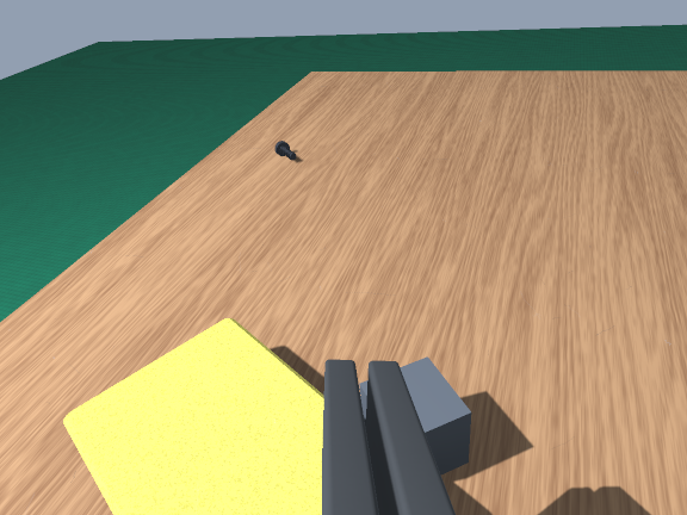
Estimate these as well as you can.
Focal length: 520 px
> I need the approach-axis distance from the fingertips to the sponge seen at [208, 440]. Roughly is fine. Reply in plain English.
0.04 meters forward.
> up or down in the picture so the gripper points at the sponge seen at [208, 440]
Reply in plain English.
Go down.
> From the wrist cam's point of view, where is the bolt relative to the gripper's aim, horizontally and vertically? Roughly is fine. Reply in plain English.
Shift 0.04 meters left and 0.07 meters up.
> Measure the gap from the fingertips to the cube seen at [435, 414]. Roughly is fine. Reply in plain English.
I estimate 0.06 meters.
